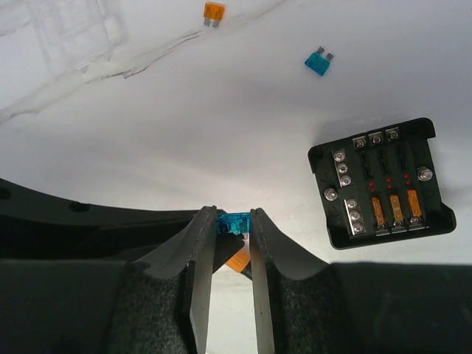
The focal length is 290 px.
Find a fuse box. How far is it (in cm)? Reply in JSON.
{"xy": [380, 185], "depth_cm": 22.2}
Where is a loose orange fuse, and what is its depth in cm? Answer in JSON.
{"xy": [214, 12], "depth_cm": 26.3}
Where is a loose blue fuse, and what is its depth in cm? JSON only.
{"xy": [318, 63], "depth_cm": 24.2}
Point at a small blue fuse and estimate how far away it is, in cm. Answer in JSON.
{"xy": [230, 223], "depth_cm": 14.7}
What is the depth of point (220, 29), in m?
0.27
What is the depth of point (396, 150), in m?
0.22
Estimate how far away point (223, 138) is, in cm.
28.0
